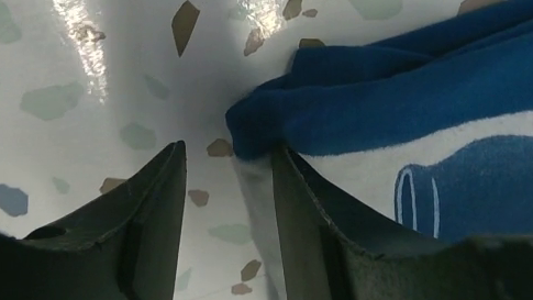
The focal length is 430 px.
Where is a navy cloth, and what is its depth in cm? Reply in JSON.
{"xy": [498, 60], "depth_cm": 13.5}
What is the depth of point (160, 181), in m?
0.106
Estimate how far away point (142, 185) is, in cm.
10.3
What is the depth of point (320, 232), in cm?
7.7
